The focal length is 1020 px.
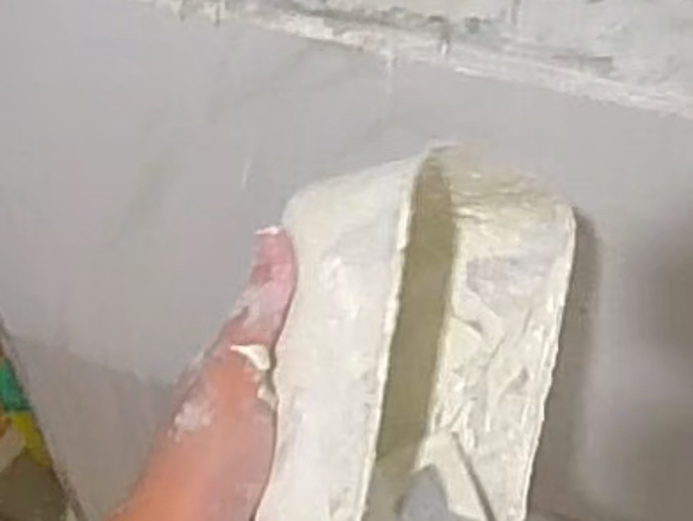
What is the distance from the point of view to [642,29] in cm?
49.0

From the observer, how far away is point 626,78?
1.690 feet

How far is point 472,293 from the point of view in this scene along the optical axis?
459 mm

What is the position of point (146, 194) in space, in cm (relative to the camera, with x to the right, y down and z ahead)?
(-14.4, -4.8, 72.0)

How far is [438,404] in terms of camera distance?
458 millimetres

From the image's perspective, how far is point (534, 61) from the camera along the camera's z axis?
0.522 m

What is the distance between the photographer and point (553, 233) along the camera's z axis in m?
0.441

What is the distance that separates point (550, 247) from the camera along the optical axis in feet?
1.458

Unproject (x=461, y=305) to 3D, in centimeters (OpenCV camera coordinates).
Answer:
(4.9, 1.8, 46.0)

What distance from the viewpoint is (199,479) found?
0.374 metres

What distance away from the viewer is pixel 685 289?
62.8 cm
